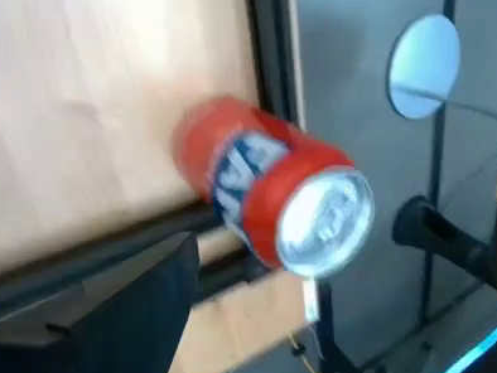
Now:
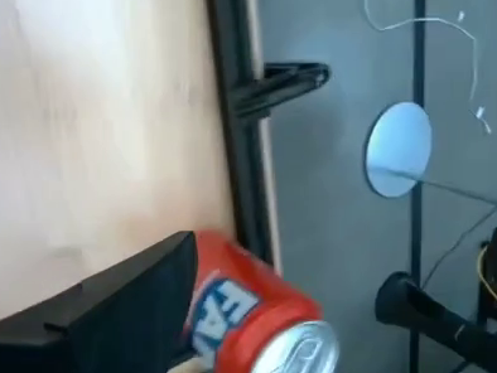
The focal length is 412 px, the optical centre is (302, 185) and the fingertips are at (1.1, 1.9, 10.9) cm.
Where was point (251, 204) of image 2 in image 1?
[276, 67]
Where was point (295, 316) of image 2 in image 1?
[327, 162]
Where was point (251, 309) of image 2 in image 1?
[278, 156]
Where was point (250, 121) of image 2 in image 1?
out of view
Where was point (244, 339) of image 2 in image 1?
[272, 186]
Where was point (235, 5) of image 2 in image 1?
out of view
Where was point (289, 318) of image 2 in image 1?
[320, 162]
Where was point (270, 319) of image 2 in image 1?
[300, 164]
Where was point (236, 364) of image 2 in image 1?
[265, 211]
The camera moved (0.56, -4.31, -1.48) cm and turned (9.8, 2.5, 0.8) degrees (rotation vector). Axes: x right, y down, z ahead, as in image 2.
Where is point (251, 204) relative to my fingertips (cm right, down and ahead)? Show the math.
Match in image 1: (276, 67)
Lens distortion: small
With the camera's turn undone = (276, 67) rotated by (-9.8, -2.5, -0.8) degrees = (258, 141)
Shift in y = 141 − 204 = -63 px
Pixels from centre = 141 − 185 = -44 px
Depth = (focal length × move down − pixels from centre × move ahead) ÷ shift = (412 × (-4.31) − (-44) × (-1.48)) ÷ (-63) = (-1775.72 − 65.12) ÷ (-63) = -1840.84 ÷ (-63) = 29.2 cm
Right of the camera = (x − centre x) × depth ÷ focal length = (251 − 302) × 29.2 ÷ 412 = -3.6 cm
Down from the camera = (y − centre y) × depth ÷ focal length = (204 − 185) × 29.2 ÷ 412 = 1.3 cm
Offset = (right, down, depth) − fingertips = (-3.6, 1.3, 29.2) − (1.1, 1.9, 10.9) = (-4.7, -0.6, 18.3) cm
Between the fingers? no
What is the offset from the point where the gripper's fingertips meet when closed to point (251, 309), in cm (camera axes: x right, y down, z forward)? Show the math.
Match in image 1: (278, 156)
Lens distortion: small
With the camera's turn undone = (278, 156) rotated by (-9.8, -2.5, -0.8) degrees = (260, 227)
Shift in y = 227 − 309 = -82 px
Pixels from centre = 227 − 185 = 42 px
Depth = (focal length × move down − pixels from centre × move ahead) ÷ shift = (412 × (-4.31) − 42 × (-1.48)) ÷ (-82) = (-1775.72 − (-62.16)) ÷ (-82) = -1713.56 ÷ (-82) = 20.9 cm
Right of the camera = (x − centre x) × depth ÷ focal length = (251 − 302) × 20.9 ÷ 412 = -2.6 cm
Down from the camera = (y − centre y) × depth ÷ focal length = (309 − 185) × 20.9 ÷ 412 = 6.3 cm
Offset = (right, down, depth) − fingertips = (-2.6, 6.3, 20.9) − (1.1, 1.9, 10.9) = (-3.7, 4.4, 10.0) cm
Between the fingers? no
